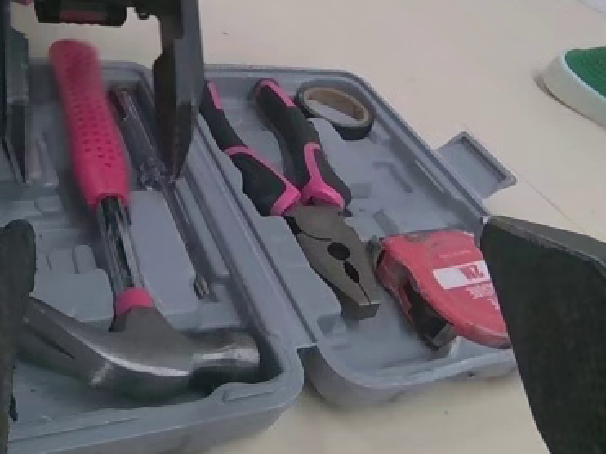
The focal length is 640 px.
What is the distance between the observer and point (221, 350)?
0.627 feet

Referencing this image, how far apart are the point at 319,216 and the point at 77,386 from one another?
0.120 m

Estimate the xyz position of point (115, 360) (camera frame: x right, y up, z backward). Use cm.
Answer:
(-5.4, -3.8, -18.2)

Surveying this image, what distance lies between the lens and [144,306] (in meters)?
0.198

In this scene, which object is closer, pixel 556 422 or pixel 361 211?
pixel 556 422

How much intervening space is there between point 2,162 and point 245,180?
0.319 ft

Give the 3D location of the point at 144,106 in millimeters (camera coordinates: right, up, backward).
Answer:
(-72, 54, -282)

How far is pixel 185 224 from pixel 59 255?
1.90 inches

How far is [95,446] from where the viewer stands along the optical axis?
0.517 feet

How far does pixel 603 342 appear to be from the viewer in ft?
0.245

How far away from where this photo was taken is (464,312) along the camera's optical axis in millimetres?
242

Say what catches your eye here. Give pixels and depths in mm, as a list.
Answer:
- hammer [121, 270]: 208 mm

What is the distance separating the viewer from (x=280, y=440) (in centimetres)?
20.0

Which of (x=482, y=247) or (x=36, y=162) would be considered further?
(x=36, y=162)

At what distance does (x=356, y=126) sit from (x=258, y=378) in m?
0.172

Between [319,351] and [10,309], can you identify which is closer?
[10,309]

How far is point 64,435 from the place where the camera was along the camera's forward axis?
6.11 inches

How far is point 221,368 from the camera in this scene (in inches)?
7.46
